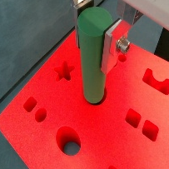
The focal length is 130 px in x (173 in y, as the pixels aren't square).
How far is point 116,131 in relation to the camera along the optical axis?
7.00 inches

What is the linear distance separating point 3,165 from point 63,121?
0.12 m

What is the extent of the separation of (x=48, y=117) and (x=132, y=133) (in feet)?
0.39

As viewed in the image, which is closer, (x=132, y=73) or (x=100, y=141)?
(x=100, y=141)

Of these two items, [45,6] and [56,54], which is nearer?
[56,54]

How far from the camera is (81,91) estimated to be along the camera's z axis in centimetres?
21.2

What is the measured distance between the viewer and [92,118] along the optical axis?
189 mm

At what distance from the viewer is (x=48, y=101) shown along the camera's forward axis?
20.7 centimetres

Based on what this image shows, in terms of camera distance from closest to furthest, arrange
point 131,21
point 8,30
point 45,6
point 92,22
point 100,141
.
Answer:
point 131,21 → point 92,22 → point 100,141 → point 8,30 → point 45,6

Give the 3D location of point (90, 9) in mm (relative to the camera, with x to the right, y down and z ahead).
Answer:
(6, -55, 127)

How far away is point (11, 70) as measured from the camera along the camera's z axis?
28.1 cm

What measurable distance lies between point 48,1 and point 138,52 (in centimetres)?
23.8

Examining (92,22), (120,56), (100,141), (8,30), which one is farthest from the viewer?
(8,30)

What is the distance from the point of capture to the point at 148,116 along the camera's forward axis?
0.605 ft

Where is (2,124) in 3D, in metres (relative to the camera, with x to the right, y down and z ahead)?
(-0.121, 0.045, 0.195)

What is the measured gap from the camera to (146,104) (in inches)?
7.60

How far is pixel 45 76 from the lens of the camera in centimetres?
23.1

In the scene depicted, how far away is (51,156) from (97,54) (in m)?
0.12

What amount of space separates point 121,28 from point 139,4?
0.04 meters

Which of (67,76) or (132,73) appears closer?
(132,73)

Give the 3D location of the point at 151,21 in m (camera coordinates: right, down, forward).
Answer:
(0.190, -0.136, 0.362)

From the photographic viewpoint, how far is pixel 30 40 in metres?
0.30

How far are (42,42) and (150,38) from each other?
272mm
